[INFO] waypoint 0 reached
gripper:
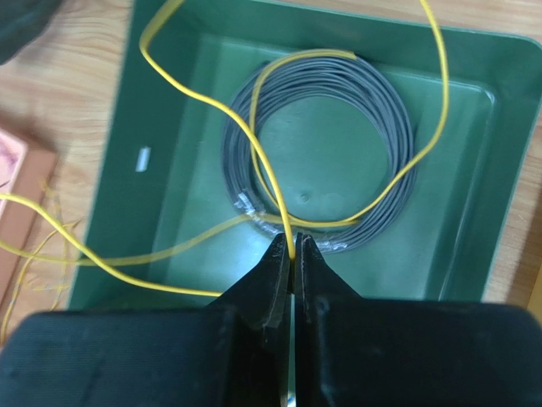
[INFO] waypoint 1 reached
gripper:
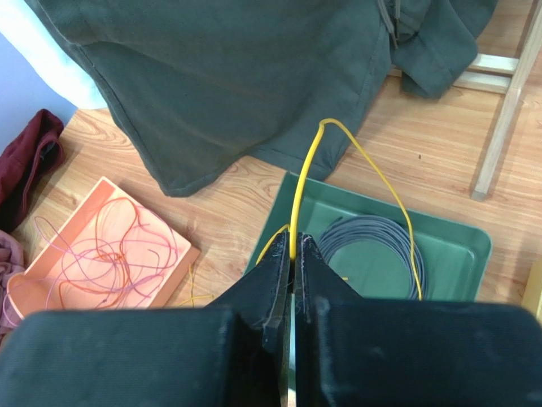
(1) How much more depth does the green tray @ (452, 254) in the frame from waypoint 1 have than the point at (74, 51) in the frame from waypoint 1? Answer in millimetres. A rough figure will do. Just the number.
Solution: 101
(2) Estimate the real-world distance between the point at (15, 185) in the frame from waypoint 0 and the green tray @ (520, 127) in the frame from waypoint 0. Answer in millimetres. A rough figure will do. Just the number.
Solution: 310
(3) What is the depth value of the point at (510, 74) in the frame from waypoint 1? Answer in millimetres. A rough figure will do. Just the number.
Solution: 354
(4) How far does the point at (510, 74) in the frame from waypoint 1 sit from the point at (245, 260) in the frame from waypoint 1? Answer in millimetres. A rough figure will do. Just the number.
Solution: 344
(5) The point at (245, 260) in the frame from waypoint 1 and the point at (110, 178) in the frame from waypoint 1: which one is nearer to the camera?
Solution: point at (245, 260) in the frame from waypoint 1
